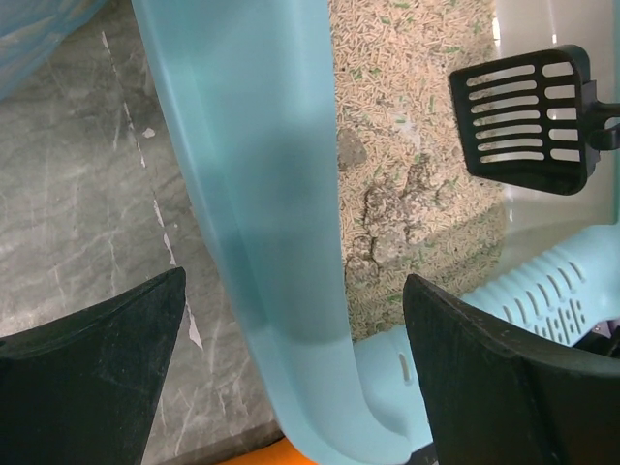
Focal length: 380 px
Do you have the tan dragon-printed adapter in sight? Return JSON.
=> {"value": false}
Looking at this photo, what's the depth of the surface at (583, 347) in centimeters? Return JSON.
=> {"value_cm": 38}
